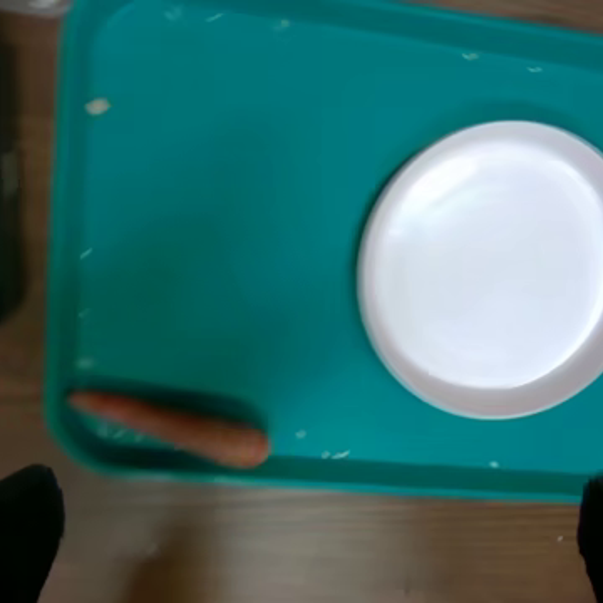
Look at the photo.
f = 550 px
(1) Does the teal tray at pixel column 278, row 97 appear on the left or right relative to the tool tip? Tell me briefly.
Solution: From what I can see, left.
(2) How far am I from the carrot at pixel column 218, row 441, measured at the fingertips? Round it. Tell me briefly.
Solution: About 25 cm straight-line.
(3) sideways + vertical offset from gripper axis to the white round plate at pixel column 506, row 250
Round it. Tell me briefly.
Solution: Go 12 cm right and 5 cm down.
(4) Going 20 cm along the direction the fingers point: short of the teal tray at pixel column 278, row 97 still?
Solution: Yes.
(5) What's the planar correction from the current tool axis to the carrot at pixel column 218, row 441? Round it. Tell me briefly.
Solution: Move the gripper 6 cm left and 15 cm down.
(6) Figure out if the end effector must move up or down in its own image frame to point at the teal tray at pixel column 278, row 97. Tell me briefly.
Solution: Move up in the image.
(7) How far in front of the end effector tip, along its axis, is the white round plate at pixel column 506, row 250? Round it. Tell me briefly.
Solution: Around 26 cm to go.
